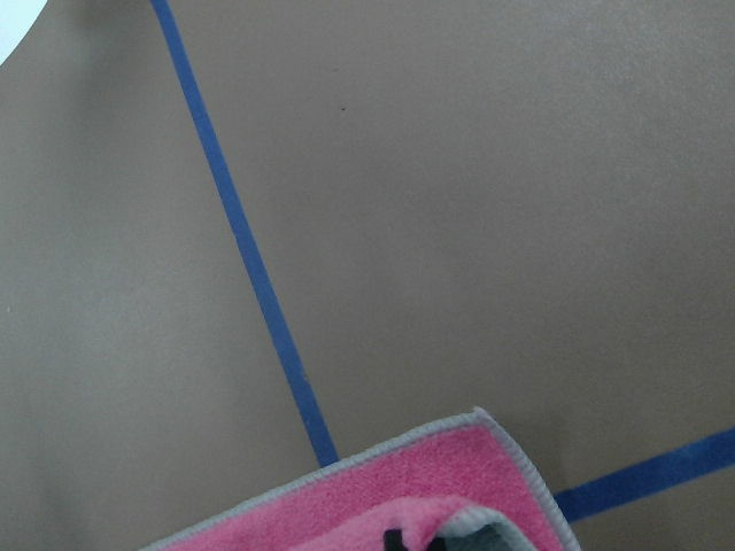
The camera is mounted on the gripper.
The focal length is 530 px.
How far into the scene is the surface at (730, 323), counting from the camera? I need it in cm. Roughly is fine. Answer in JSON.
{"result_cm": 17}

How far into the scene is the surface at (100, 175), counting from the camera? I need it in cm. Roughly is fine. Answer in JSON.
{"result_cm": 33}

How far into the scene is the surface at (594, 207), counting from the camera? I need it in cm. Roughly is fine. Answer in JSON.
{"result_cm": 20}

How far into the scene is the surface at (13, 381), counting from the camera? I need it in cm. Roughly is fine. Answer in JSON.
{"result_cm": 34}

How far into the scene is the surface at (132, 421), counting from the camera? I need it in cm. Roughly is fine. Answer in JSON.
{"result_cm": 29}

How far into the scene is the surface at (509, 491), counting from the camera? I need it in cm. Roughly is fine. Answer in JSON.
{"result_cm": 19}

